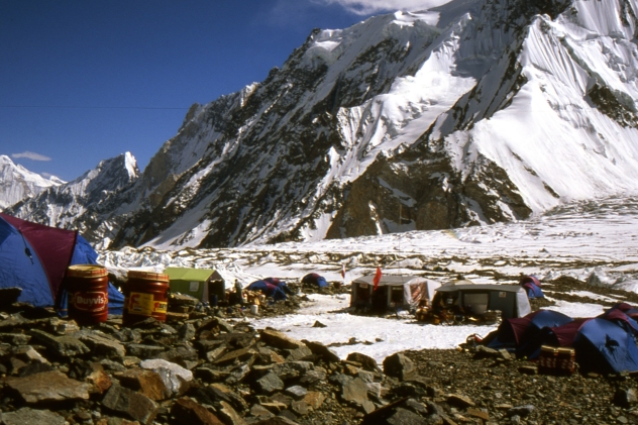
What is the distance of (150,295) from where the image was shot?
31.7 feet

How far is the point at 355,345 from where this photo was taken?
13.4 meters

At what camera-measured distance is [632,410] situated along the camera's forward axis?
9.30 meters

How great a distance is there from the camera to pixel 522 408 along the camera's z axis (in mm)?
8711

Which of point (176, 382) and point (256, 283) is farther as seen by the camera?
point (256, 283)

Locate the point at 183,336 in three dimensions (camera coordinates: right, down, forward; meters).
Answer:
(-2.11, 1.93, 8.91)

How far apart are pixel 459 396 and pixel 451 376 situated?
82.5 inches

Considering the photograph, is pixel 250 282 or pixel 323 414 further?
pixel 250 282

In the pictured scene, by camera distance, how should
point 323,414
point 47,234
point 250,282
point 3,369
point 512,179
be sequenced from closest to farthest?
point 3,369, point 323,414, point 47,234, point 250,282, point 512,179

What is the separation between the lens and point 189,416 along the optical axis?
5.96 metres

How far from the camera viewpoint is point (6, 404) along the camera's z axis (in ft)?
17.9

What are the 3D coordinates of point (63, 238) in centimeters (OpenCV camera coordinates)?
(-542, 56, 1204)

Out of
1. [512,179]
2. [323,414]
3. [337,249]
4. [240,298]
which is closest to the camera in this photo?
[323,414]

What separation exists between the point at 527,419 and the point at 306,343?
3.52 meters

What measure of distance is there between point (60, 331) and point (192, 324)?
2.67 metres

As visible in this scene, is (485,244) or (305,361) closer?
(305,361)

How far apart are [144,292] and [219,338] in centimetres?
173

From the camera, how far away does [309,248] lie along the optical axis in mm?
55903

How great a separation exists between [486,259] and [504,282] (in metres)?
13.5

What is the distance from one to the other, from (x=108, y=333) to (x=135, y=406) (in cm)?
283

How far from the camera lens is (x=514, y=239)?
57.3m

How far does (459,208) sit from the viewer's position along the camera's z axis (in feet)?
257

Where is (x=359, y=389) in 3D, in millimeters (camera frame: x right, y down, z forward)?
(556, 2409, 7879)
